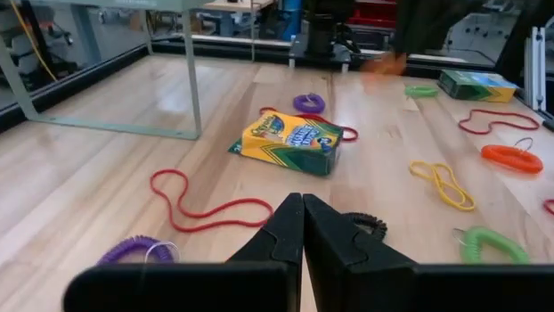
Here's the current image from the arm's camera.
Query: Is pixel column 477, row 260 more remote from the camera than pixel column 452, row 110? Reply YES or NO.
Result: NO
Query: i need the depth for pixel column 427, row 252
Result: approximately 0.225 meters
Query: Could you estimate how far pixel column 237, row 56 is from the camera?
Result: approximately 0.612 meters
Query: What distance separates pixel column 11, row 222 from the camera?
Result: approximately 0.231 meters
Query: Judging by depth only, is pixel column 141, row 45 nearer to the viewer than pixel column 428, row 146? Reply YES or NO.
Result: NO
